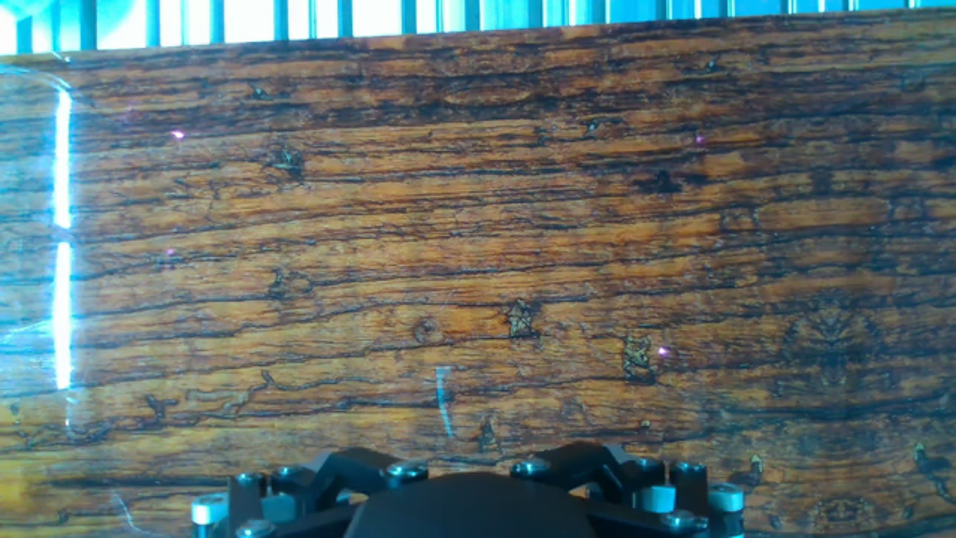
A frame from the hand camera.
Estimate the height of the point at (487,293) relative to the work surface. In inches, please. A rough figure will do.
0
